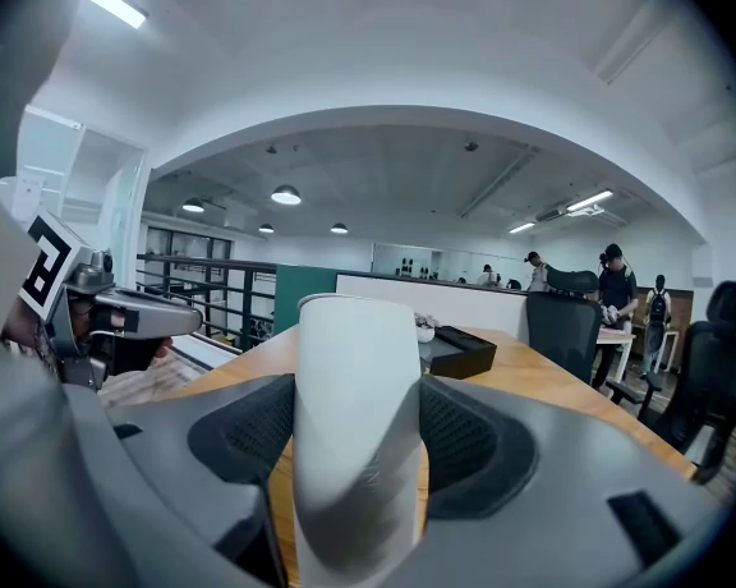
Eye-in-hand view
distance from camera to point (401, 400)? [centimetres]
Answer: about 8.5 cm
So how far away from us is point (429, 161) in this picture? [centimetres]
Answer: about 327.1 cm
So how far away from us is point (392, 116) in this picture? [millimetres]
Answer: about 1073 mm
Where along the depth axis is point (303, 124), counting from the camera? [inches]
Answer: about 45.7 in
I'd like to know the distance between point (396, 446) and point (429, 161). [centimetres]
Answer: about 434.3 cm
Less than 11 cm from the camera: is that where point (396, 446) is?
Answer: yes
